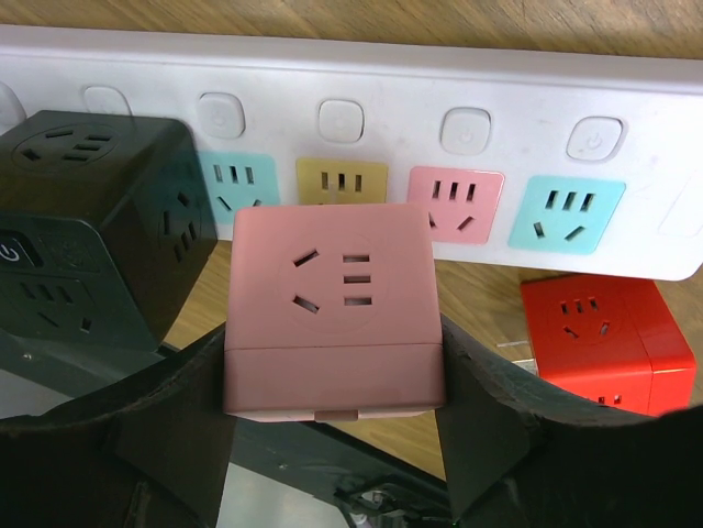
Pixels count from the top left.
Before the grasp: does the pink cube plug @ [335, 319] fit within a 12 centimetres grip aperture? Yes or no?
yes
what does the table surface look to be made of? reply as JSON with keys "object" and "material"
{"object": "table surface", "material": "wood or wood-look laminate"}
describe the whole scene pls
A black gripper is holding a pink cube-shaped power outlet above a wood-look surface. Behind it is a long white power strip with switches and coloured sockets in teal, yellow and pink. A dark cube-shaped outlet sits on the left and a red one on the right.
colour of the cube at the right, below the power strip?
bright red
